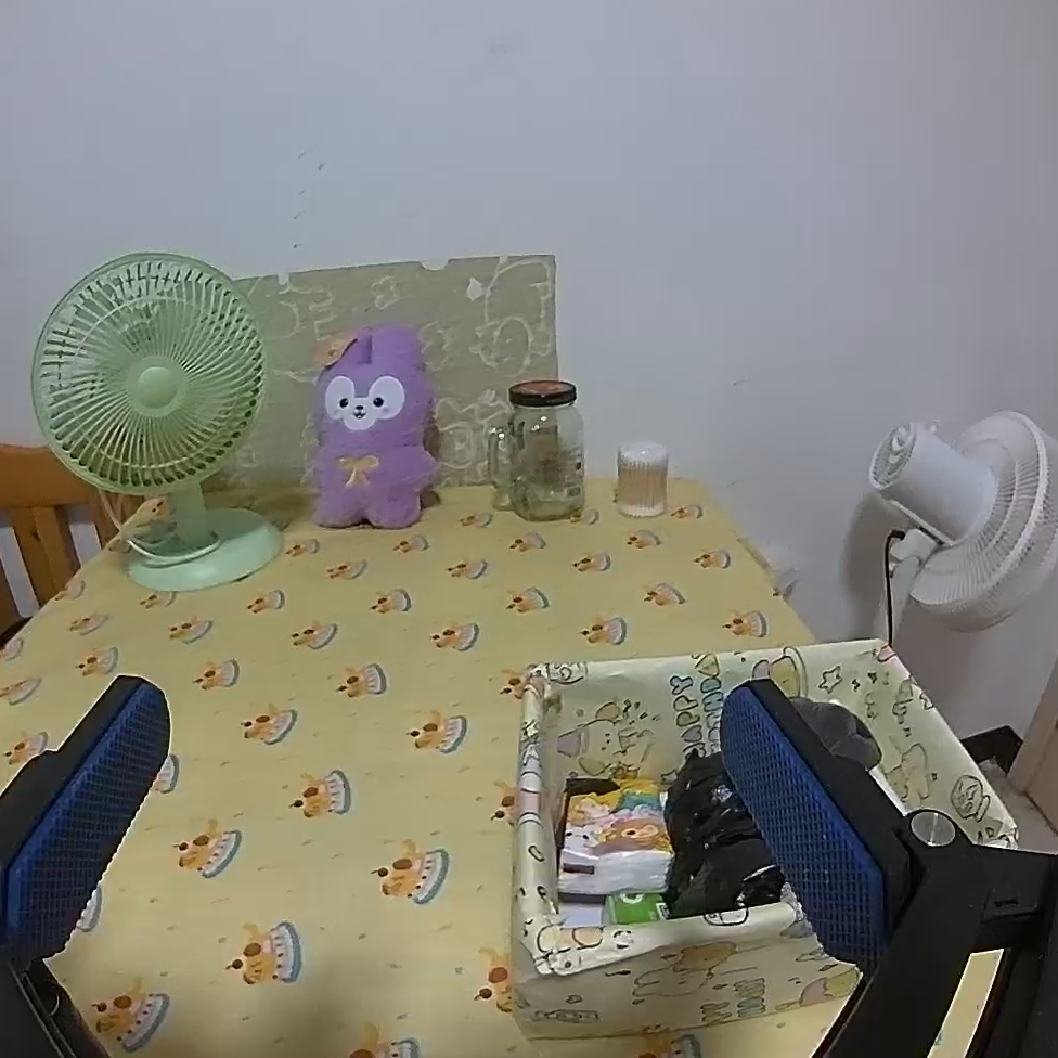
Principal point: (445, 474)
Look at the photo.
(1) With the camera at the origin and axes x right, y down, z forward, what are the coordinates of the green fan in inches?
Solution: (-9.5, -4.3, 20.0)
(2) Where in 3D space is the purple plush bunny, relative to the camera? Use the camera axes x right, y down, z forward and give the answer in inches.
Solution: (-3.0, -1.1, 28.0)
